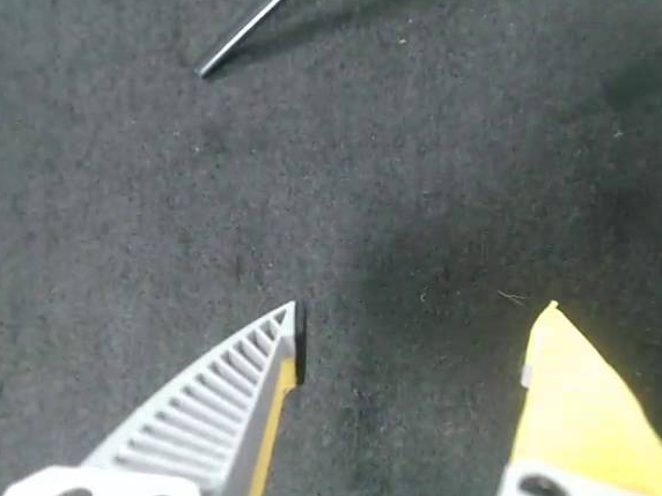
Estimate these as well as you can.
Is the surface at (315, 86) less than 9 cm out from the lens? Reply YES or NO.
NO
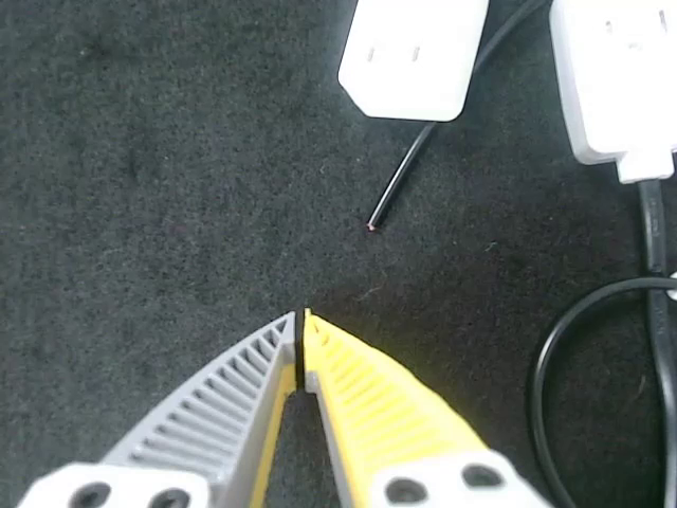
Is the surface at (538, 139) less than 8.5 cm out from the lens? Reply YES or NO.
NO
